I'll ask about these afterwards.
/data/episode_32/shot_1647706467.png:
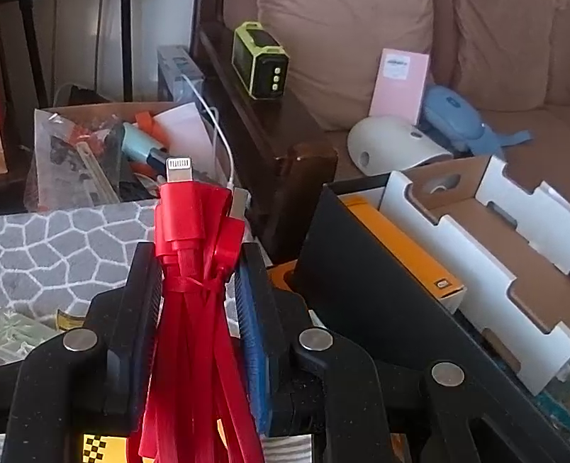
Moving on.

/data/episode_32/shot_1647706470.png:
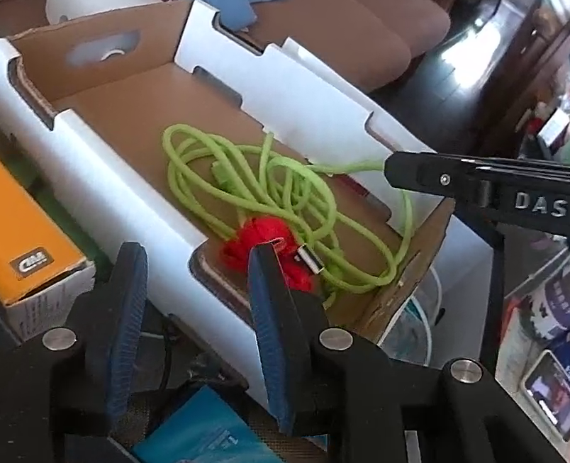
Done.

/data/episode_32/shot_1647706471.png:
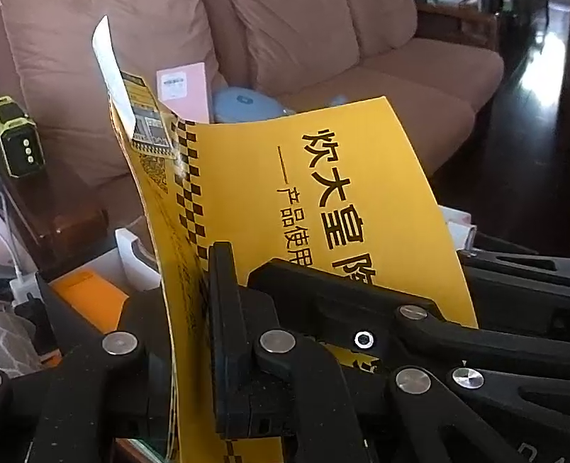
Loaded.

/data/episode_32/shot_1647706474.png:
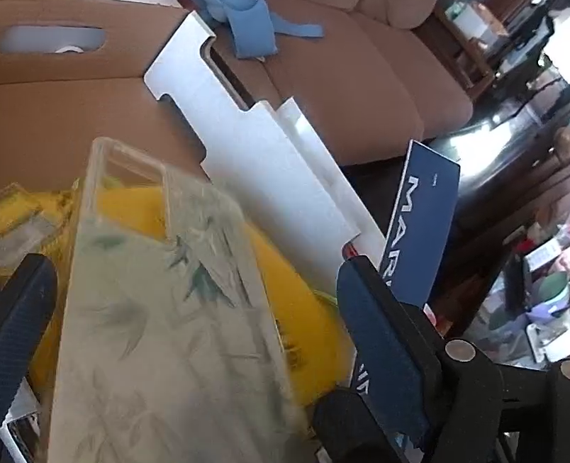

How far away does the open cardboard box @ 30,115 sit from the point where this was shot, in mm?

199

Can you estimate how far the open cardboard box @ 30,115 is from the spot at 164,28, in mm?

101

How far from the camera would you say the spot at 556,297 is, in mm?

1023

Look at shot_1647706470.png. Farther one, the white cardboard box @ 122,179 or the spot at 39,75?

spot at 39,75

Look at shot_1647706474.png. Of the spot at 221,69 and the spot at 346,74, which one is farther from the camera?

spot at 346,74

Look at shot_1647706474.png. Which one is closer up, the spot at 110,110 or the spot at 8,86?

spot at 8,86

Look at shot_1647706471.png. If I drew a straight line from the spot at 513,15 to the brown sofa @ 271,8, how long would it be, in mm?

3422

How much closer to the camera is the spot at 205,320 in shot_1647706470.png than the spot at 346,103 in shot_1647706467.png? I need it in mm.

770

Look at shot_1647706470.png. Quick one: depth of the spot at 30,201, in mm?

154

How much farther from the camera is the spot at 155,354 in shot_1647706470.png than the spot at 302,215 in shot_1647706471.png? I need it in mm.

64

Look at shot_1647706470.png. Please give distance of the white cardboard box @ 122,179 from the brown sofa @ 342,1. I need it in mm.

1218

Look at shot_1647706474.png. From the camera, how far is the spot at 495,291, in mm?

1105

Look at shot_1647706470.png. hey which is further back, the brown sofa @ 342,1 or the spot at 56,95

brown sofa @ 342,1

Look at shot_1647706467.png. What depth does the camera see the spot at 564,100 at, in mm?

1493

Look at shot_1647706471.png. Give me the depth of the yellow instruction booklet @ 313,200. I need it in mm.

150

